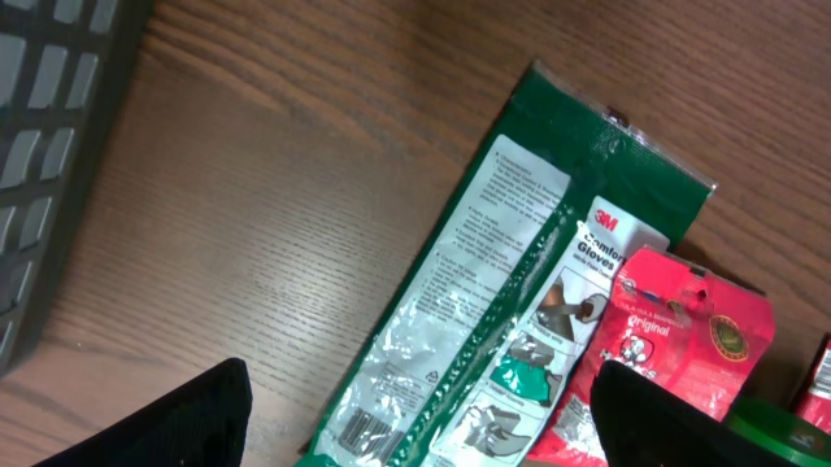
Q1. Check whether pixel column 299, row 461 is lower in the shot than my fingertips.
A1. yes

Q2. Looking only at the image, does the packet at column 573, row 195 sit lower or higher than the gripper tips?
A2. higher

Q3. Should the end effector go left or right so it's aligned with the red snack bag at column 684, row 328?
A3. right

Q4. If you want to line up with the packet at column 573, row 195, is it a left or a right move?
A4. right

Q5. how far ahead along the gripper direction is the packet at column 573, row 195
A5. 16.5cm

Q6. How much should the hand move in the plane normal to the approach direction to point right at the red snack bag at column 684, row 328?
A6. 15.9cm right, 8.8cm down

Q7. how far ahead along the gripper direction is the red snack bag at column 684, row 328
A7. 12.9cm

